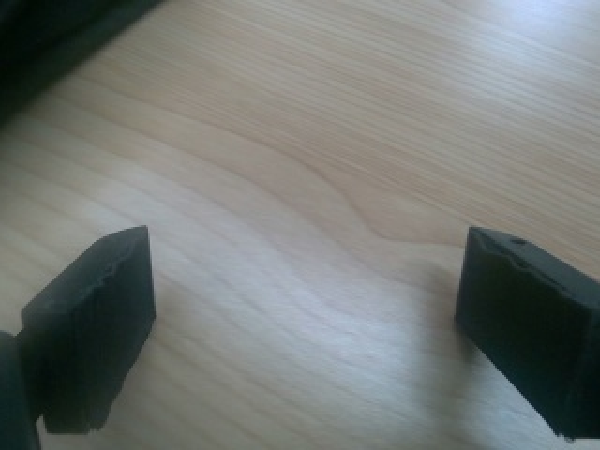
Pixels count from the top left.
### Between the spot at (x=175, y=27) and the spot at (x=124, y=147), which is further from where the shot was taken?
spot at (x=175, y=27)

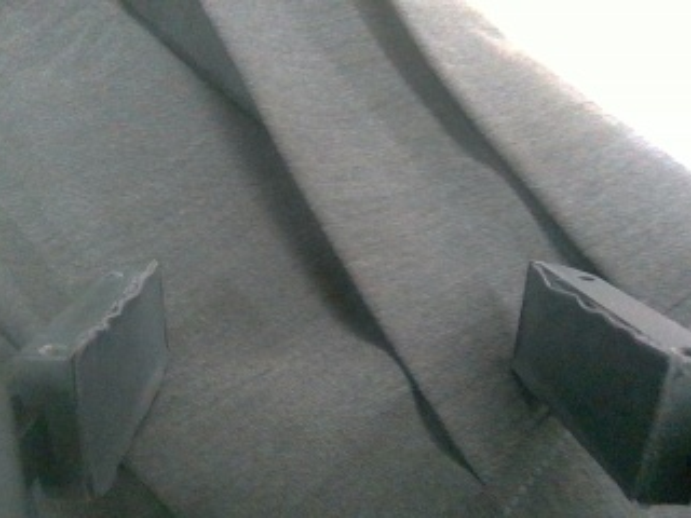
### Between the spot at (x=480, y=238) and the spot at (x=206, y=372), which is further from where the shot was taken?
spot at (x=480, y=238)

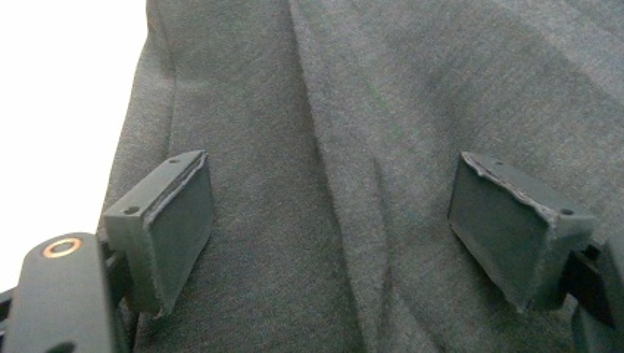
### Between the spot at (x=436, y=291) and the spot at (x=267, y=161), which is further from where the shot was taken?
spot at (x=267, y=161)

